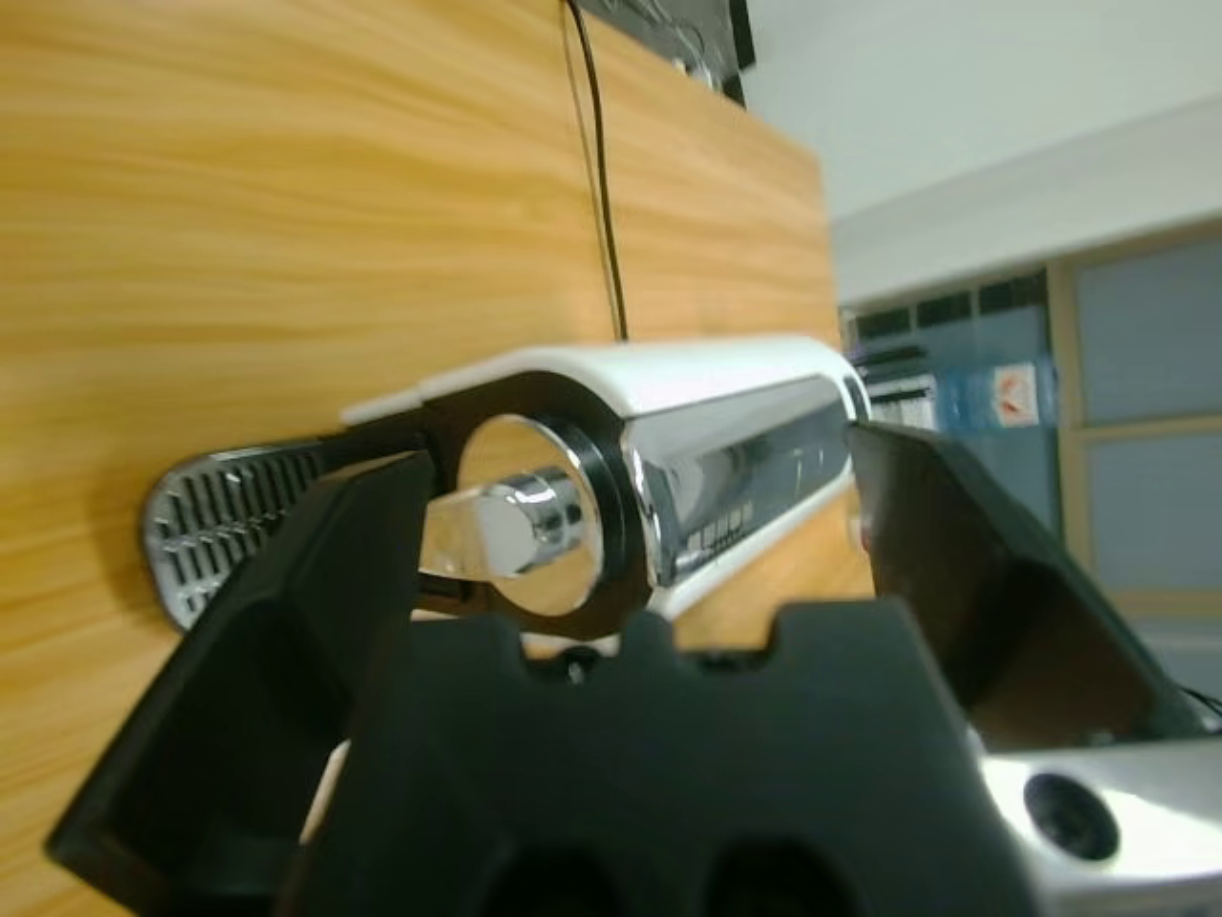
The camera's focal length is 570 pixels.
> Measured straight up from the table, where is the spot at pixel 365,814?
260 mm.
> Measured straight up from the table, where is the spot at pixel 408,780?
261 mm.
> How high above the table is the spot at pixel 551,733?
268 mm.
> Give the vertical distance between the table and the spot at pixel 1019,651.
297 mm.
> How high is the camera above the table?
305 mm.
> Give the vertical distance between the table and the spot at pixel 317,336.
0 mm.
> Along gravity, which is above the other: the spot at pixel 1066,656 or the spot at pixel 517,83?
The spot at pixel 1066,656.
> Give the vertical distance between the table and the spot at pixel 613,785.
275 mm.
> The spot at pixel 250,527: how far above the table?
25 mm.
